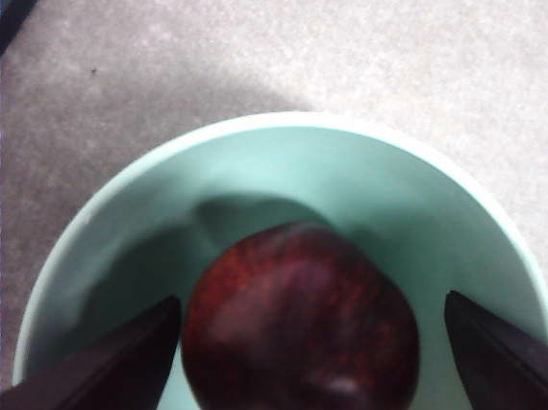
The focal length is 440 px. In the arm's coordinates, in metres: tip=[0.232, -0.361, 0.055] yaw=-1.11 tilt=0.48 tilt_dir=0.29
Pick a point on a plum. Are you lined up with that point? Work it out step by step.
Plum: at (300, 328)
Where the gripper would land: (318, 306)
Error right in the image ≈ -0.006 m
Error up in the image ≈ -0.001 m
Image right, in the arm's axes = (cos(yaw), sin(yaw)) = (cos(-1.11), sin(-1.11)) = (0.445, -0.896)
Image up, in the arm's axes = (-sin(yaw), cos(yaw)) = (0.896, 0.445)
Move = error right × image right + error up × image up = -0.006 × (0.445, -0.896) + (-0.001) × (0.896, 0.445) = (-0.004, 0.005) m
Target = tip + move = (0.232, -0.361) + (-0.004, 0.005) = (0.228, -0.356) m
Length of the move = √((-0.004)² + 0.005²) = 0.006 m
Lined up (within 0.02 m)? 0.006 < 0.02, so yes
